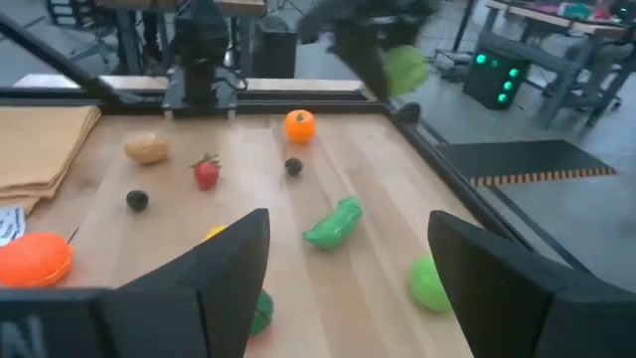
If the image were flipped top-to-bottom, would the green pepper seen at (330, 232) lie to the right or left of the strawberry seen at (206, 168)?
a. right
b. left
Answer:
a. right
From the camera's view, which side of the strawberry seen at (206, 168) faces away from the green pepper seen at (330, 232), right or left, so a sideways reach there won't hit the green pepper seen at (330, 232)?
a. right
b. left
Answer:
b. left
